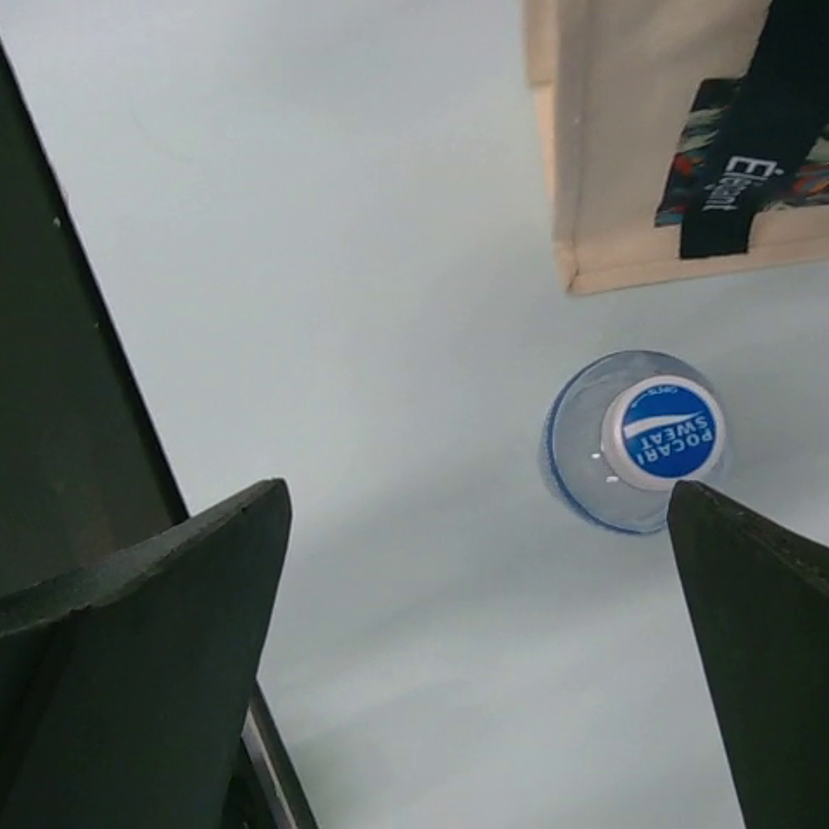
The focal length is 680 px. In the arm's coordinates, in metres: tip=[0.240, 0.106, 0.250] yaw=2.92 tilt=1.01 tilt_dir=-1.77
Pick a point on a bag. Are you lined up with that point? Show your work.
Bag: at (722, 133)
Where the gripper would land if lowered straight down: (502, 499)
Offset right in the image ≈ 0.087 m
Offset up in the image ≈ 0.133 m
Image right, in the arm's axes = (cos(yaw), sin(yaw)) = (cos(2.92), sin(2.92)) = (-0.976, 0.220)
Image up, in the arm's axes = (-sin(yaw), cos(yaw)) = (-0.220, -0.976)
Move = offset right · image right + offset up · image up = 0.087 · (-0.976, 0.220) + 0.133 · (-0.220, -0.976) = (-0.114, -0.111) m
New position = tip + move = (0.240, 0.106) + (-0.114, -0.111) = (0.126, -0.005) m
Distance to move = √((-0.114)² + (-0.111)²) = 0.159 m
Lined up (within 0.02 m)? 0.159 ≥ 0.02, so no
